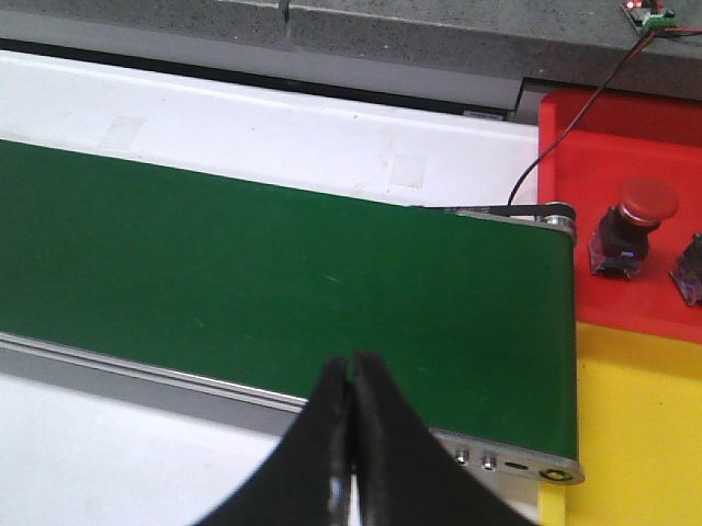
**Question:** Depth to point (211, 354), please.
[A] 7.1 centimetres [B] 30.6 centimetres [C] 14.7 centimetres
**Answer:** [B]

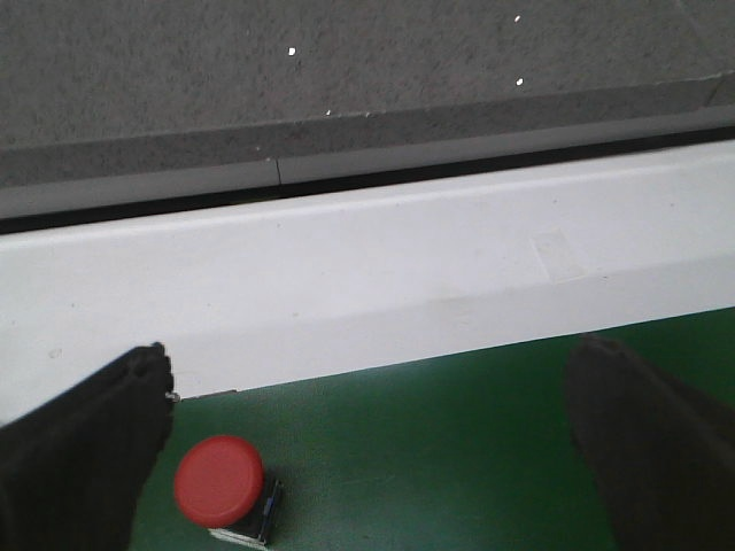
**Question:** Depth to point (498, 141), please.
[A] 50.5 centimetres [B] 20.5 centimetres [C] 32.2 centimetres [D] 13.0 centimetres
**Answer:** [A]

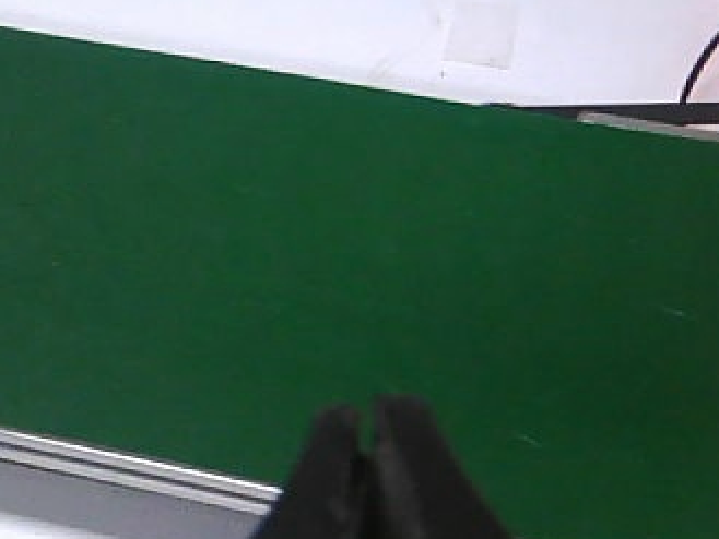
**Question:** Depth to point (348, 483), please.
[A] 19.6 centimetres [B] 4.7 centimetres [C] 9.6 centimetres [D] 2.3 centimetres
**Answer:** [C]

